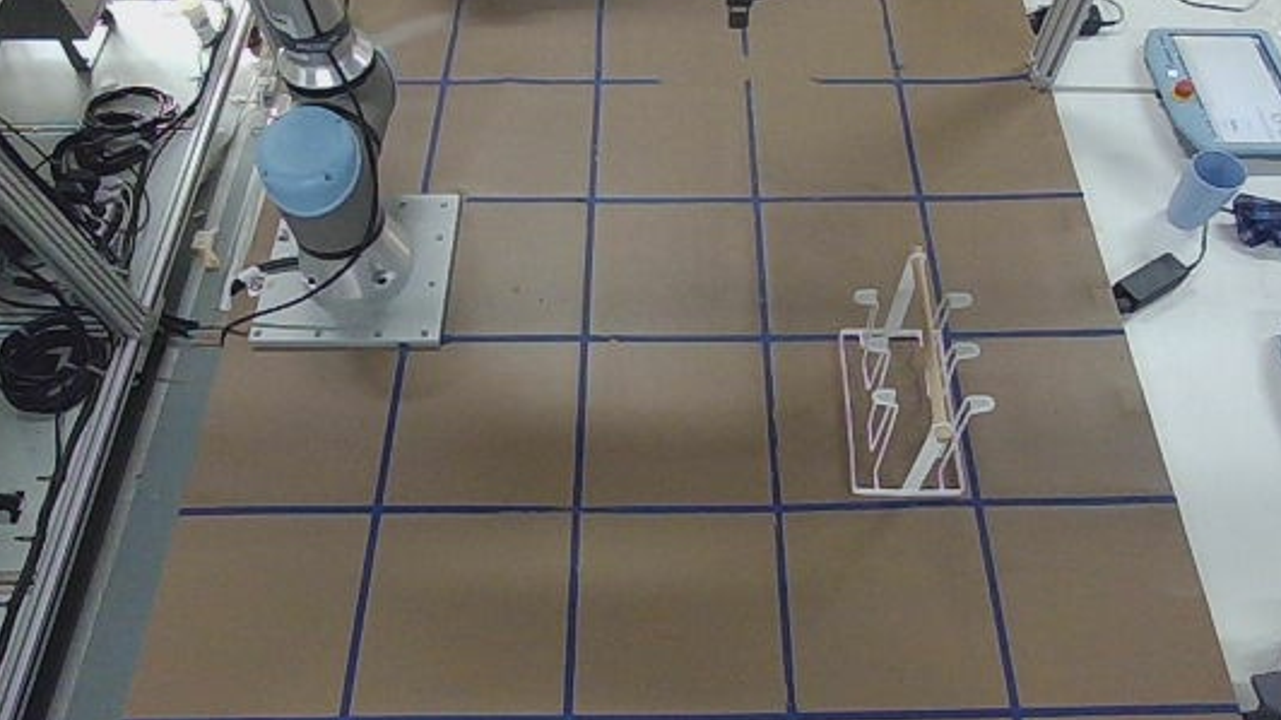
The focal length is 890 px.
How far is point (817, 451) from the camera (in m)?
1.098
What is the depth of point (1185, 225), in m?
1.353
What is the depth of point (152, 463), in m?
1.982
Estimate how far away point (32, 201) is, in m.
1.626
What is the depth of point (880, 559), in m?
1.029
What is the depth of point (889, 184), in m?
1.308
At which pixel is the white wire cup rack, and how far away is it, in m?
(906, 422), 1.115 m
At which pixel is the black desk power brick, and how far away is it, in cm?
(1156, 275), 129.2 cm
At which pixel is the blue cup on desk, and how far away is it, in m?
(1209, 176), 1.304 m
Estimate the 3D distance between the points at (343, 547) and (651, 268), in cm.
54.0
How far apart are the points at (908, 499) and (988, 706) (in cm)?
24.1
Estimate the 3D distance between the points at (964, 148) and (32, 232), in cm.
166.0
